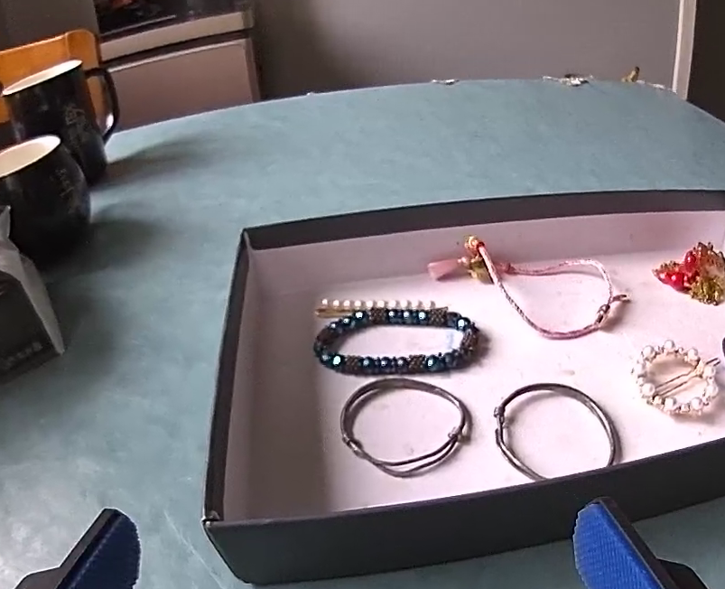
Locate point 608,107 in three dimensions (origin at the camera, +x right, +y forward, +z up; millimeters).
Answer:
(274, 557, 216)

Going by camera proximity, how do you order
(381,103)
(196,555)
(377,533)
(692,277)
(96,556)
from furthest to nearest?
1. (381,103)
2. (692,277)
3. (196,555)
4. (377,533)
5. (96,556)

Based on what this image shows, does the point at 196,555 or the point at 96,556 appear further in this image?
the point at 196,555

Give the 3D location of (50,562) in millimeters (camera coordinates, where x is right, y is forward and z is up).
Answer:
(-118, 167, -97)

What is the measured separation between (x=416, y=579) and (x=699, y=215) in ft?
0.88

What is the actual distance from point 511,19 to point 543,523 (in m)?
1.54

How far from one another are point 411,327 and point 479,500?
0.418 ft

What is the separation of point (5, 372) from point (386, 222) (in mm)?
216

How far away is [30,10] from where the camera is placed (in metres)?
1.17

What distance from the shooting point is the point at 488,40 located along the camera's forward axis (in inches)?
55.94

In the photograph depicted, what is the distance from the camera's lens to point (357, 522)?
0.458 feet

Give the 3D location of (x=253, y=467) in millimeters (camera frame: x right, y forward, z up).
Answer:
(-41, 199, -64)

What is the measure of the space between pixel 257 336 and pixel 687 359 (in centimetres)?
20.1

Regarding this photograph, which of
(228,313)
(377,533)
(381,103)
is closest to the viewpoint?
(377,533)

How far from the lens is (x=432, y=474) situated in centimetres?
19.1

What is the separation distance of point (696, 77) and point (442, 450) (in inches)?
95.18

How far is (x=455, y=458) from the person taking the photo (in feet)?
0.64

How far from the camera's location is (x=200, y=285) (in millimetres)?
310

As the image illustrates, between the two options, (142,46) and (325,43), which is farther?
(325,43)

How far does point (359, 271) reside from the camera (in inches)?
11.42

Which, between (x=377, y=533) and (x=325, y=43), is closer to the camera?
(x=377, y=533)

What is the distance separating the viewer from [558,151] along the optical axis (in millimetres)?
442

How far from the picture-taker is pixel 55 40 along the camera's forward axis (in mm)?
633
